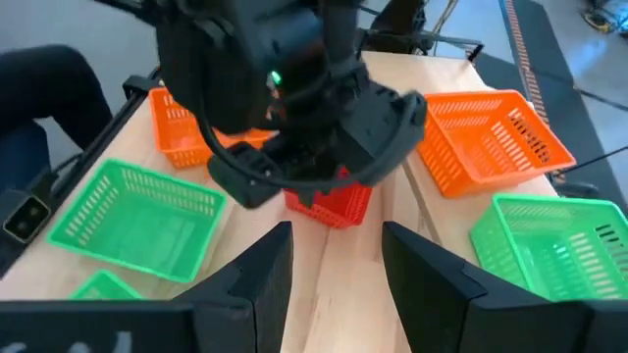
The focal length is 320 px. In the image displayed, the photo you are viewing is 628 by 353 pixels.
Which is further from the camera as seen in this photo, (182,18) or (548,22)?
(548,22)

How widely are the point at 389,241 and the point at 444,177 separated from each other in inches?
10.25

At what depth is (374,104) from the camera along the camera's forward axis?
0.753 ft

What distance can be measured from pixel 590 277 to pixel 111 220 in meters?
0.540

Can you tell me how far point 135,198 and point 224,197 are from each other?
12.8cm

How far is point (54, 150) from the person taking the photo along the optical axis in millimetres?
423

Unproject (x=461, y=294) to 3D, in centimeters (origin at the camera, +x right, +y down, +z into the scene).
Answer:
(2.9, 2.2, 6.1)

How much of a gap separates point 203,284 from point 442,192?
1.058 ft

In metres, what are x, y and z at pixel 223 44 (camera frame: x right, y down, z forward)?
(-0.038, -0.056, 0.133)

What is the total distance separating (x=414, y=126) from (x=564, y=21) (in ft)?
14.207

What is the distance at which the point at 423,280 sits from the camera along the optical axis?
2.98 inches

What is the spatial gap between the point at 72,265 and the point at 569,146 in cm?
276.2

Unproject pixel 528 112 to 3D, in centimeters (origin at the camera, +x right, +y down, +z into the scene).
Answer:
(25.4, -7.8, 37.2)

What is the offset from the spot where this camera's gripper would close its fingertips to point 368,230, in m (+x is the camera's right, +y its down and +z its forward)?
(0.071, 0.059, 0.361)

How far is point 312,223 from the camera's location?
45.6cm

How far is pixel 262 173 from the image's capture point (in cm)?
21.6

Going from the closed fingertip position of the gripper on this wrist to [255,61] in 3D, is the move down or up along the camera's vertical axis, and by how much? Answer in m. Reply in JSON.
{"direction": "up", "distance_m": 0.068}

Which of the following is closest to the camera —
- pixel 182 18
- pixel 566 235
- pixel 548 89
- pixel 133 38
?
pixel 182 18

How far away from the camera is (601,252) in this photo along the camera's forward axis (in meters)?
0.319

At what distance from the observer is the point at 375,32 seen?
501 mm

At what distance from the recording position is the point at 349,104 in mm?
220

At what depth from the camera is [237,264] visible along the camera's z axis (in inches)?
2.84

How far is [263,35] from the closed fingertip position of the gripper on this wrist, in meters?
0.092

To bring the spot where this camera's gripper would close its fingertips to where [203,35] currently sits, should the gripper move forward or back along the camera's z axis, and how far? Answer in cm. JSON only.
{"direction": "forward", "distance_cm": 2.2}

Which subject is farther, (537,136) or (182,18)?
(537,136)

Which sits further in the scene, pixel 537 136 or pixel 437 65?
pixel 437 65

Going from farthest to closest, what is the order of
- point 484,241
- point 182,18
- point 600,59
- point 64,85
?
point 600,59, point 64,85, point 484,241, point 182,18
